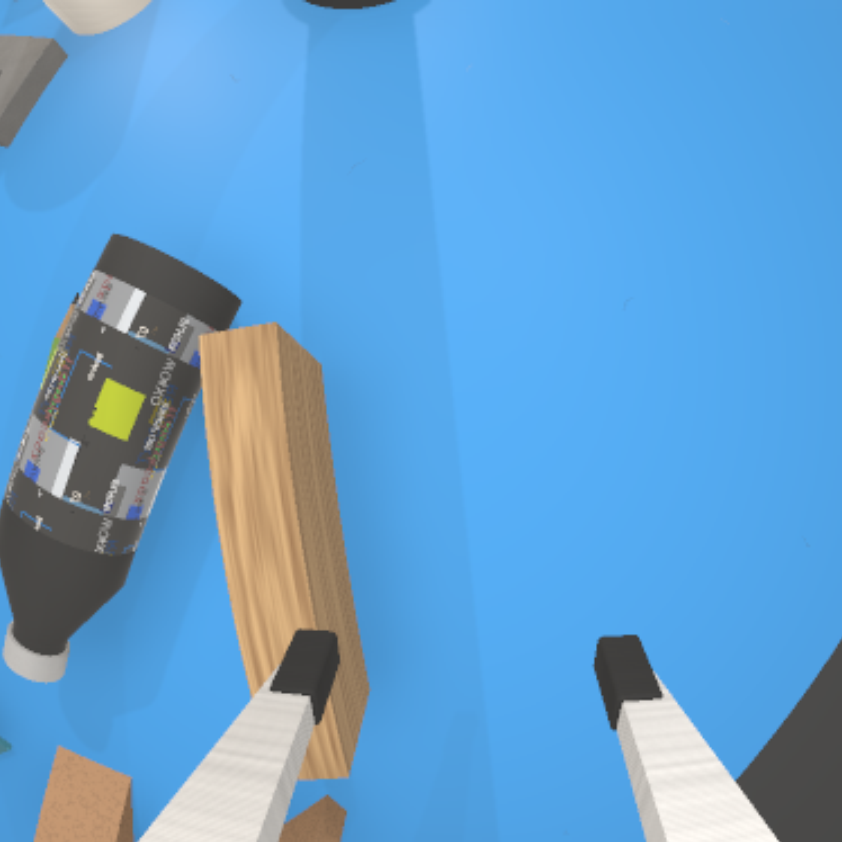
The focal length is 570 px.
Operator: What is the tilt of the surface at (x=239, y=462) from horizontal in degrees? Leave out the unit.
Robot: 0
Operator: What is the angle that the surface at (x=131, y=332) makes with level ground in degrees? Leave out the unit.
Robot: 23
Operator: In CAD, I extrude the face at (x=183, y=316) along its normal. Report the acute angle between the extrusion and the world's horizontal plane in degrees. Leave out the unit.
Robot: 39
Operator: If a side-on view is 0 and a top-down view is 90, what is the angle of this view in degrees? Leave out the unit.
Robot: 86
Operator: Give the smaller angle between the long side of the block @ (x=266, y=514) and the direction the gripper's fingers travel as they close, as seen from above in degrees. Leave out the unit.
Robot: 81
